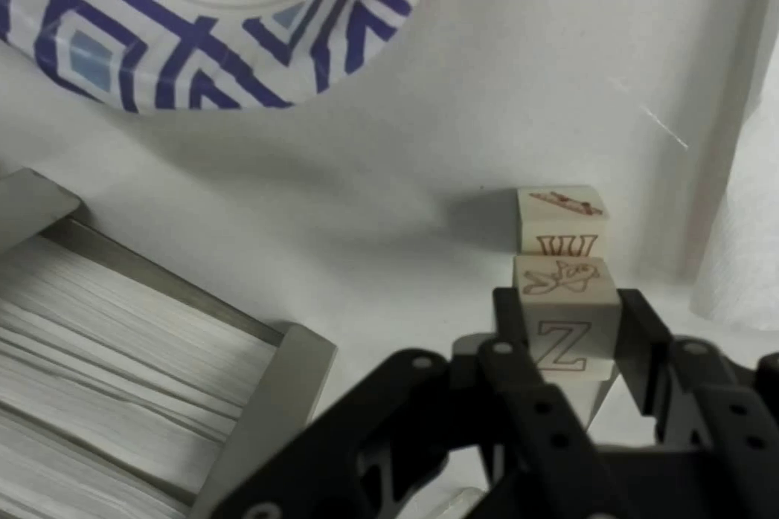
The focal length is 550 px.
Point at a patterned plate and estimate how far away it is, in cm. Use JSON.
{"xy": [193, 68], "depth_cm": 15.9}
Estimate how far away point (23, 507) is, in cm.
13.6
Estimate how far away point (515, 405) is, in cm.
9.7
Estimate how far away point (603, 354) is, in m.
0.164
